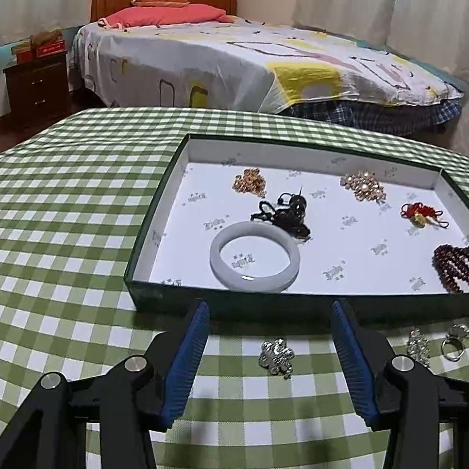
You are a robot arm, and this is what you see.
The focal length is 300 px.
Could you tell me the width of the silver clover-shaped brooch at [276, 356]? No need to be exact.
Roughly 2 centimeters.
